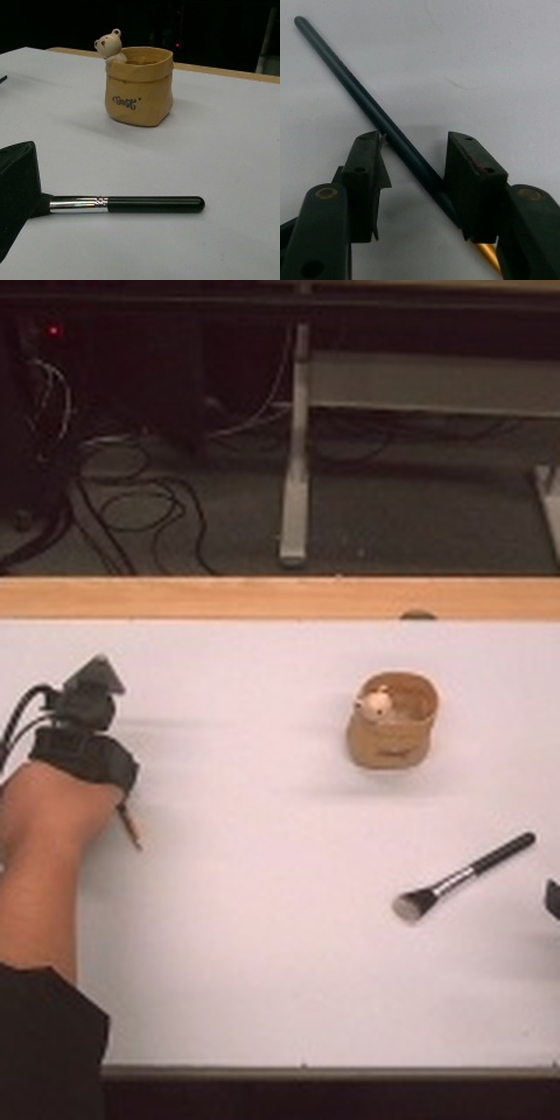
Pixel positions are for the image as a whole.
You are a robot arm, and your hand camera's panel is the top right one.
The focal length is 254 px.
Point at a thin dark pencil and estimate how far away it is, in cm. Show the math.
Pixel: (376, 114)
Edge pixels: (296, 16), (458, 214)
Apparent span = √((458 − 296)² + (214 − 16)²) = 256 px
True span ≈ 10.1 cm
Depth = focal length × true span / apparent span = 254 × 10.1 / 256 = 10.0 cm
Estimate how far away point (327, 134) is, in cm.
10.8
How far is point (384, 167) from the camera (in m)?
0.108
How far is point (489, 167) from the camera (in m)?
0.070
